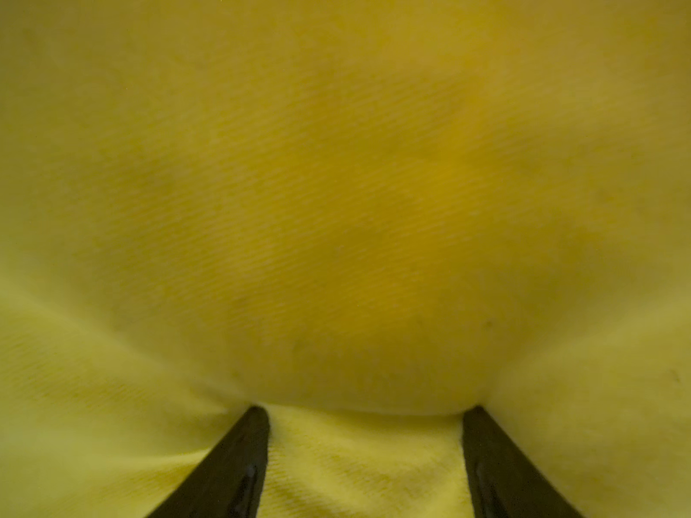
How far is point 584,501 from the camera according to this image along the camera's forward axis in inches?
3.39

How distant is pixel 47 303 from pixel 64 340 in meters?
0.011

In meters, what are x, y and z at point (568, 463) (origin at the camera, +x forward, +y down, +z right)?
(0.085, 0.059, 0.069)

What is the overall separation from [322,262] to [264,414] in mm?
52

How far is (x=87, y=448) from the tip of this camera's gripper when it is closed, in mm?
91

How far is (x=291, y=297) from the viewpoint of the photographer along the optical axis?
0.267ft

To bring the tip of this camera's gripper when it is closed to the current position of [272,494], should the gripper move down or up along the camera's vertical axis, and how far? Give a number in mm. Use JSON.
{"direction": "down", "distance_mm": 22}

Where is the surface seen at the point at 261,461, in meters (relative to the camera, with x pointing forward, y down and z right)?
(0.090, 0.057, -0.025)

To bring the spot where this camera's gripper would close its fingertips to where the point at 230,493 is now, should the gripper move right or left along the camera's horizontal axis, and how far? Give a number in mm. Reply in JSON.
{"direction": "left", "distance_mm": 35}

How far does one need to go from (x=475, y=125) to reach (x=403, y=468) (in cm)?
9.7

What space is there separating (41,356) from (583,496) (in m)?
0.170

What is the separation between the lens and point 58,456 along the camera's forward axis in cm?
10.1

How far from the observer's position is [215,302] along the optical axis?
0.085 meters

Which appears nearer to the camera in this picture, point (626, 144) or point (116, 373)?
point (626, 144)

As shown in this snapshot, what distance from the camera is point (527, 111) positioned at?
6.7 cm

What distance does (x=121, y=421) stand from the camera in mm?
97

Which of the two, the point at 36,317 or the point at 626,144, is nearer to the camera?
the point at 626,144

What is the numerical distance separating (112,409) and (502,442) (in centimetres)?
11.5

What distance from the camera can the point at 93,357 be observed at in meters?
0.093

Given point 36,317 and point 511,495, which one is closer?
point 511,495

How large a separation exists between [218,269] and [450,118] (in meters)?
0.071

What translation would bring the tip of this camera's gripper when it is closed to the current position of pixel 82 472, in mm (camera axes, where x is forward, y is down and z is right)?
(7, 16, -93)

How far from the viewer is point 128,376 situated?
0.094 metres

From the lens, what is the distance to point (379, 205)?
0.075 metres

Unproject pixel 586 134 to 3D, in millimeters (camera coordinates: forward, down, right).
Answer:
(67, -29, 60)
